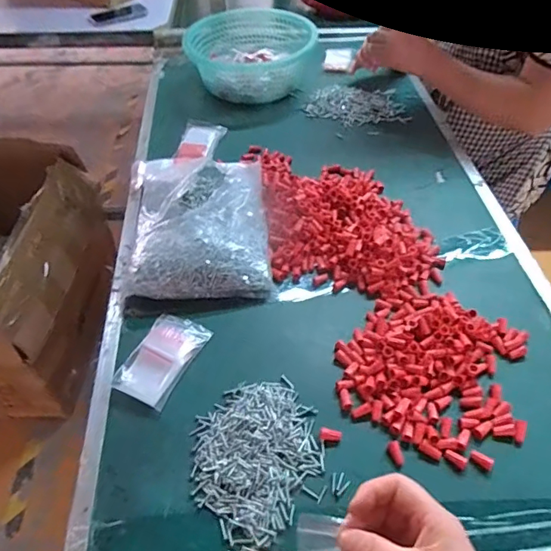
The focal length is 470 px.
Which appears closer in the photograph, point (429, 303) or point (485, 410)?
point (485, 410)

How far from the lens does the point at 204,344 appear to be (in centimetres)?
58.8

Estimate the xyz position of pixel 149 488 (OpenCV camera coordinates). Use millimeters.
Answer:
(-129, 217, 483)

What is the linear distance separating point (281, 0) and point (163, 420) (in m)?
1.59

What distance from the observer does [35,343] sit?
3.632 ft

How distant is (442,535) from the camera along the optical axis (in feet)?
1.00

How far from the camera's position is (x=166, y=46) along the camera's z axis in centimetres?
121.0

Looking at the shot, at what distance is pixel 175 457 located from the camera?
502 millimetres

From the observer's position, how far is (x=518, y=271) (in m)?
0.67

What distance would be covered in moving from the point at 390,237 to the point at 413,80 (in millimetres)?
522

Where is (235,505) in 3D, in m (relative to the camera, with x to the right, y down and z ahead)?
(-0.039, 0.225, 0.462)

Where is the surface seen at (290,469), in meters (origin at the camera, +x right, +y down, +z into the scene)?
(0.015, 0.200, 0.487)

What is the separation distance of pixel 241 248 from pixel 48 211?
0.80 m

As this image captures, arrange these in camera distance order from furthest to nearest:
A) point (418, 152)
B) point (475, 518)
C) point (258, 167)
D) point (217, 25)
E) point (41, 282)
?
point (41, 282)
point (217, 25)
point (418, 152)
point (258, 167)
point (475, 518)

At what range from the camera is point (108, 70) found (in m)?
2.50

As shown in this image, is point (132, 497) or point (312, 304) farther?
point (312, 304)

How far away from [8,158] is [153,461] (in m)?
1.33

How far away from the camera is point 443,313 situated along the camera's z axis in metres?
0.60

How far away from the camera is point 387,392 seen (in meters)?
0.54

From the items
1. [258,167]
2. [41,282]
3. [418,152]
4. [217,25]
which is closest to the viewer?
[258,167]

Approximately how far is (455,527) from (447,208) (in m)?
0.56

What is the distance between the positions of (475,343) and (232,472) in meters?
0.33

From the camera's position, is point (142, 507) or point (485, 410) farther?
point (485, 410)
